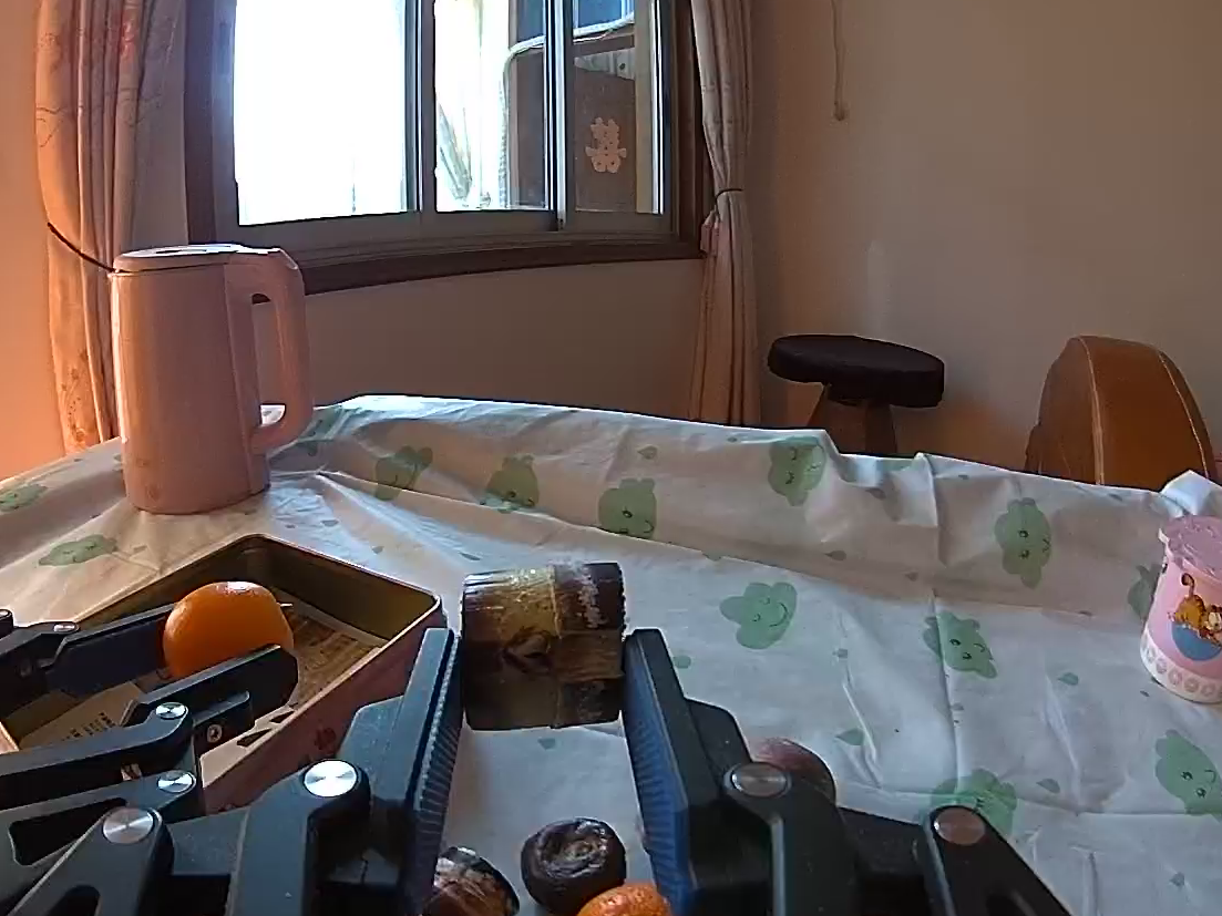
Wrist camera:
one word, left or right: which side of the orange near [226, 624] is the brown wrapped roll on in the picture?
Right
In this wrist-camera image, is the brown wrapped roll closer to the camera than the orange near [226, 624] or farther from it?
Closer
When the tin near [351, 585] is moved to the brown wrapped roll, does it go right or left in the photo?
Right
To get the orange near [226, 624] over to the tin near [351, 585], would it have to move closer to the camera or farther from the camera?
Farther
Check this for me: is the brown wrapped roll narrower than 5.3 cm? Reply YES or NO.
YES
